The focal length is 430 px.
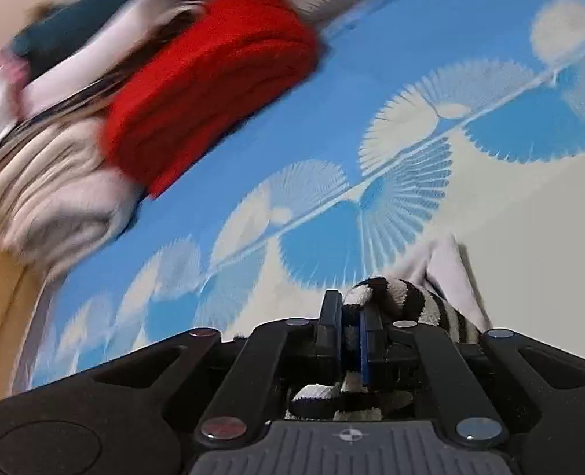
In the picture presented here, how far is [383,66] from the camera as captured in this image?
75.9 cm

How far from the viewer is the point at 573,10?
19.50 inches

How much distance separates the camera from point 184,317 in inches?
27.24

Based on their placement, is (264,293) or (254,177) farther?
(254,177)

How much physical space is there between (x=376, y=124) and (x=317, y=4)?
85.5 centimetres

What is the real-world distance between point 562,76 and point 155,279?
0.795m

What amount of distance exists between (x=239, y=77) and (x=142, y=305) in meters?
0.534

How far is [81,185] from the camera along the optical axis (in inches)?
43.65

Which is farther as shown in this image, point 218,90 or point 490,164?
point 218,90

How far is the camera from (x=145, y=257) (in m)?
0.947

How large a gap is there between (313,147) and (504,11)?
422 mm

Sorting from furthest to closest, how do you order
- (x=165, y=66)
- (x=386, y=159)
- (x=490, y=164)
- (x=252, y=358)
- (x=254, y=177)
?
1. (x=165, y=66)
2. (x=254, y=177)
3. (x=386, y=159)
4. (x=490, y=164)
5. (x=252, y=358)

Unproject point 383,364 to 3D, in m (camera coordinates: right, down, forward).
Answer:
(0.019, 0.028, 0.090)

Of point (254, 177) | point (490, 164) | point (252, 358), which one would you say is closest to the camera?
point (252, 358)

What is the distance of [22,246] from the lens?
1243mm

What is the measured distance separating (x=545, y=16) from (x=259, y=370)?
0.705m

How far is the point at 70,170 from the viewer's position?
1114 mm

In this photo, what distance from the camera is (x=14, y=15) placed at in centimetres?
124.3

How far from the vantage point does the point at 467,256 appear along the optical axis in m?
0.409

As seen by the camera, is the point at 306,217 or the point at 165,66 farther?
the point at 165,66

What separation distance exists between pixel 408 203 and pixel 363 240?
0.233ft

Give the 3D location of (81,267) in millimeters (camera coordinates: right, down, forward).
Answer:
(-655, 102, 1234)

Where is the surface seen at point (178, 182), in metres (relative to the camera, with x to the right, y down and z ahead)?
(-0.295, -0.136, 1.082)
